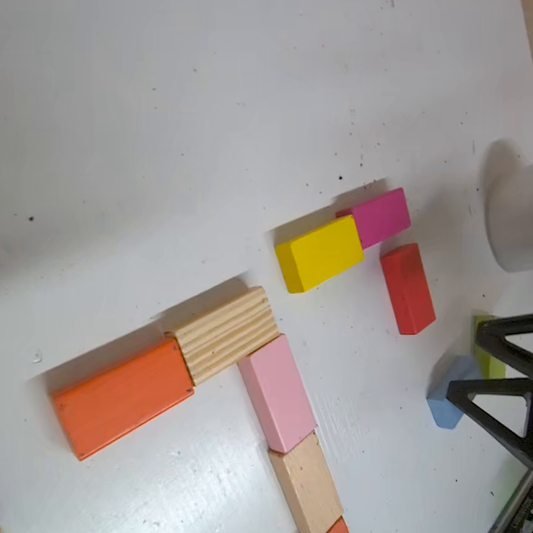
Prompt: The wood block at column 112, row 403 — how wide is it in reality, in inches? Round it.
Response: Approximately 1 inch.

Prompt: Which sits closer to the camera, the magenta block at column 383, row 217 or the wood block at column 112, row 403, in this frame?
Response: That would be the wood block.

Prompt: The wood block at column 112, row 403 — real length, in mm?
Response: I'd say 60 millimetres.

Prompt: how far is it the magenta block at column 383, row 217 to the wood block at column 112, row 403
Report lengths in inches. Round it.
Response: ~9 inches

